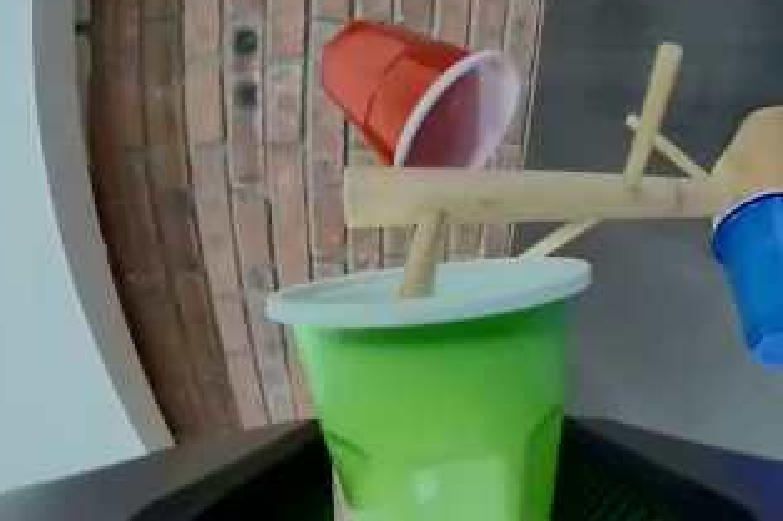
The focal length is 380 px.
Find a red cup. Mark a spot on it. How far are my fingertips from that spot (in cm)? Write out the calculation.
Where the fingertips would meet: pixel (466, 411), depth ≈ 11.0 cm
Red cup: pixel (412, 95), depth ≈ 13.0 cm
Forward = object depth - fingertip depth = 13.0 - 11.0 = 2.0 cm
Right of the fingertips ≈ -1.8 cm
Down from the fingertips ≈ -10.4 cm
Distance = √(forward² + right² + down²) = √(2.0² + (-1.8)² + (-10.4)²) = 10.7 cm
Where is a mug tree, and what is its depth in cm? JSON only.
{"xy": [519, 195], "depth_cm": 14.2}
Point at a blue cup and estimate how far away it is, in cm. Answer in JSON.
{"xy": [781, 275], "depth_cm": 14.9}
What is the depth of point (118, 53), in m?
0.398
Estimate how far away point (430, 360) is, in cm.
6.3
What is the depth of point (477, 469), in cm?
6.6
